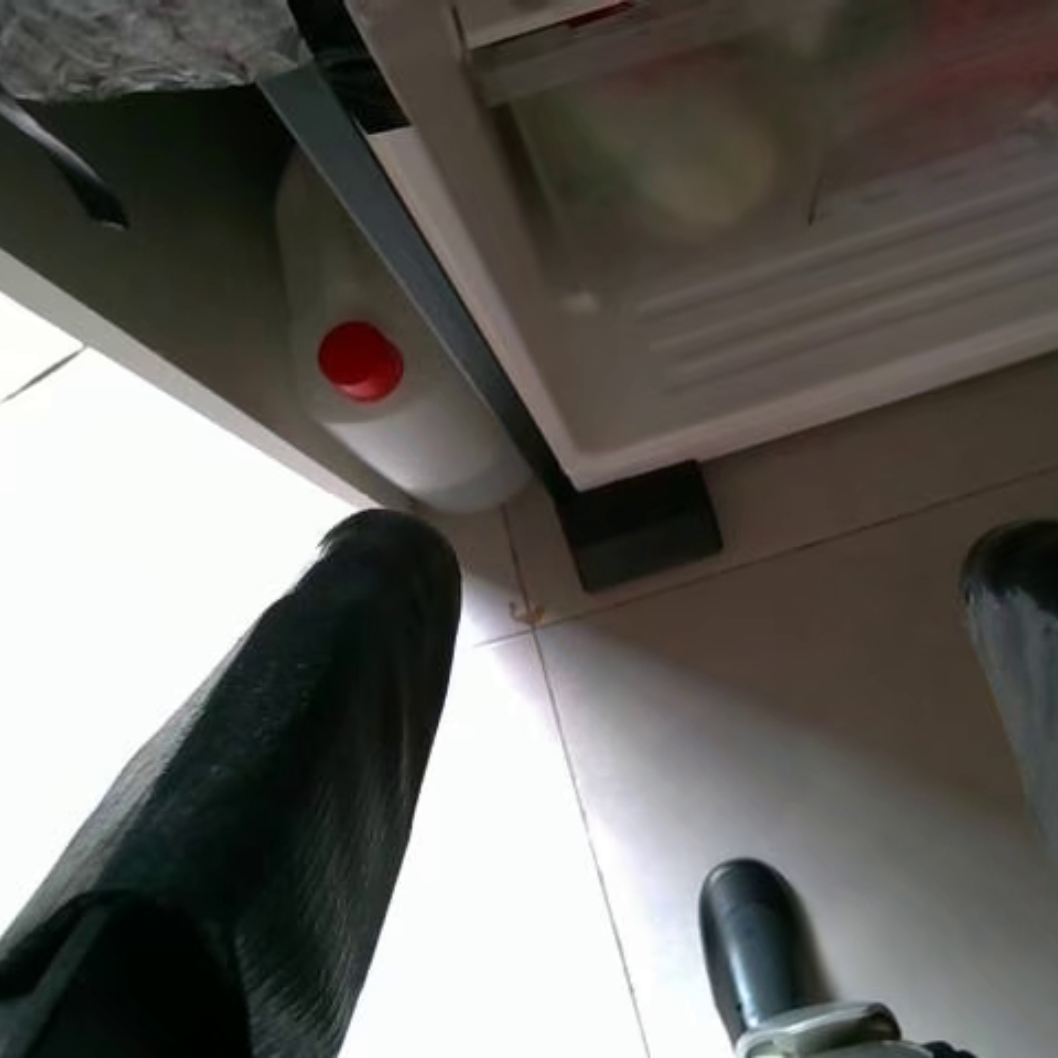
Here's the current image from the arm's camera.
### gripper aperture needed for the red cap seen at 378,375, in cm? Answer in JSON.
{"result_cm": 4.3}

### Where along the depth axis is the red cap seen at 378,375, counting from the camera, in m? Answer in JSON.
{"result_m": 0.481}

